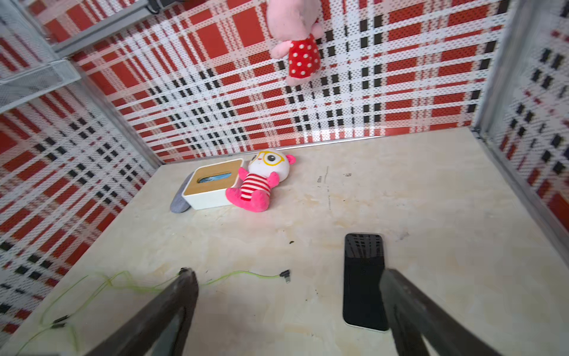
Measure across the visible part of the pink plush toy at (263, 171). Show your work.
Actual size: about 17.0 cm
Endpoints: (241, 207), (276, 151)
Apparent size = sqrt((276 - 241)^2 + (207 - 151)^2) = 66 px
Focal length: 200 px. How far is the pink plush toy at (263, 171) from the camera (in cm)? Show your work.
Depth = focal length * actual size / apparent size = 200 * 17.0 / 66 = 51.5 cm
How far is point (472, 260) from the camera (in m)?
0.323
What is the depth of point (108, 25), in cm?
54.1
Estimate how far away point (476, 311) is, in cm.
28.1
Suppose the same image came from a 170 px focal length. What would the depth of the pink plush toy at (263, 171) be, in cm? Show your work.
Depth = focal length * actual size / apparent size = 170 * 17.0 / 66 = 43.8 cm
